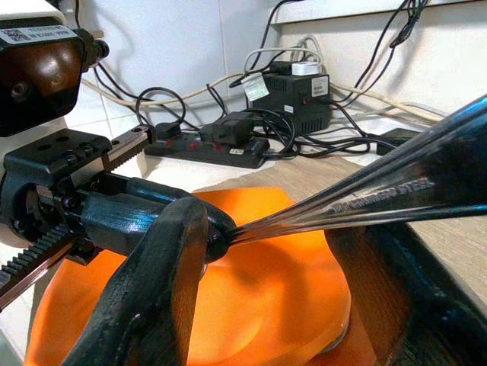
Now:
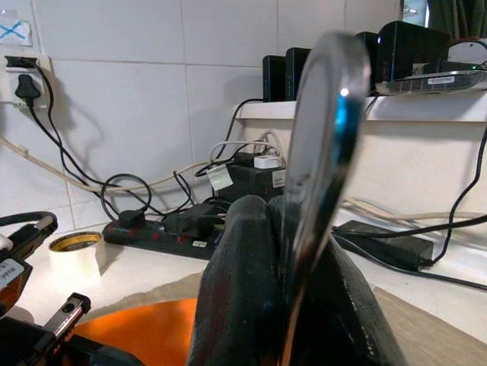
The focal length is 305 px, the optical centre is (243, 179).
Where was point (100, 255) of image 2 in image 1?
[142, 164]
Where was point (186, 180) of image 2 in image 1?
[219, 94]
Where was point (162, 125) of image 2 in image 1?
[192, 33]
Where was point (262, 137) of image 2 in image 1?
[301, 43]
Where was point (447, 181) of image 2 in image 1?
out of view
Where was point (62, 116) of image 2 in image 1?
[90, 23]
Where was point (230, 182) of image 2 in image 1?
[266, 92]
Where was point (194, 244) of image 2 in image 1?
[231, 152]
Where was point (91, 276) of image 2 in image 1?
hidden
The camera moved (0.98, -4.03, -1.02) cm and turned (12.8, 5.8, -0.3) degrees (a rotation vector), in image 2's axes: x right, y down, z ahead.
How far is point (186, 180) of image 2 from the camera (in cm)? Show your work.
Match in image 1: (219, 94)
Lens distortion: small
Without the rotation = (219, 94) rotated by (-12.8, -5.8, 0.3) degrees = (189, 163)
Shift in y = 163 - 180 = -17 px
Pixels from centre = 163 - 179 = -16 px
Depth = (focal length * move down - pixels from centre * move ahead) / shift = (305 * (-4.03) - (-16) * (-1.02)) / (-17) = (-1229.15 - 16.32) / (-17) = -1245.47 / (-17) = 73.3 cm
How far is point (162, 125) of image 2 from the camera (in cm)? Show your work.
Match in image 1: (192, 33)
Lens distortion: small
Without the rotation = (192, 33) rotated by (-12.8, -5.8, 0.3) degrees = (165, 107)
Shift in y = 107 - 125 = -18 px
Pixels from centre = 107 - 179 = -72 px
Depth = (focal length * move down - pixels from centre * move ahead) / shift = (305 * (-4.03) - (-72) * (-1.02)) / (-18) = (-1229.15 - 73.44) / (-18) = -1302.59 / (-18) = 72.4 cm
